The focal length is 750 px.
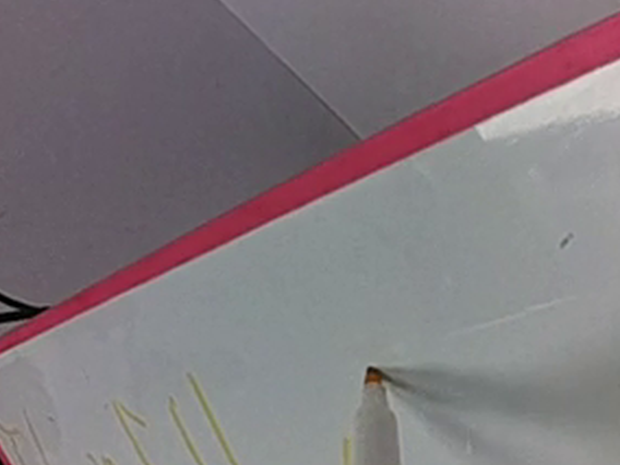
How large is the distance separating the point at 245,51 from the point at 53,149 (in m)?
0.236

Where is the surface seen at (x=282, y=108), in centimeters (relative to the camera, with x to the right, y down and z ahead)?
(-3.1, -14.0, 83.9)

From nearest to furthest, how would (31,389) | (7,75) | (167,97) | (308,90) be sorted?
1. (31,389)
2. (7,75)
3. (167,97)
4. (308,90)

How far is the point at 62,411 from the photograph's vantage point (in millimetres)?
248

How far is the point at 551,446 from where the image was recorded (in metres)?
0.124

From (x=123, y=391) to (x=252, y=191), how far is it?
625 mm

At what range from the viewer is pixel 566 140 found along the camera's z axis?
0.101 meters

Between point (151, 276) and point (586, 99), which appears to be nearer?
point (586, 99)

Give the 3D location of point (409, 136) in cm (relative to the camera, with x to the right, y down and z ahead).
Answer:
(1.6, -1.5, 11.7)

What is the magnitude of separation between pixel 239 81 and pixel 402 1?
26.7cm

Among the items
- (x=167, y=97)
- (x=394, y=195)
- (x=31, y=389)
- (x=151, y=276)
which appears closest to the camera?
(x=394, y=195)

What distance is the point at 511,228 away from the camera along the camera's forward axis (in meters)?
0.112

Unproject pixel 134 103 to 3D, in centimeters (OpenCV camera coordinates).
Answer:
(-18.4, -13.3, 76.5)

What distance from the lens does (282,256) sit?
14.6 centimetres

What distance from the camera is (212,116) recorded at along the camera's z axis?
0.804 metres

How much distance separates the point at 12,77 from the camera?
2.317 feet

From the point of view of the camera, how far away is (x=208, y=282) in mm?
165

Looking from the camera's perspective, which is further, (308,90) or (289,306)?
(308,90)

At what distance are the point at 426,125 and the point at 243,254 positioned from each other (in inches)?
2.16

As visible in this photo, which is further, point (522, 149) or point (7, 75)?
point (7, 75)

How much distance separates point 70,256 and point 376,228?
0.669 m

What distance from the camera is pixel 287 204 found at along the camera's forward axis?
0.141 m
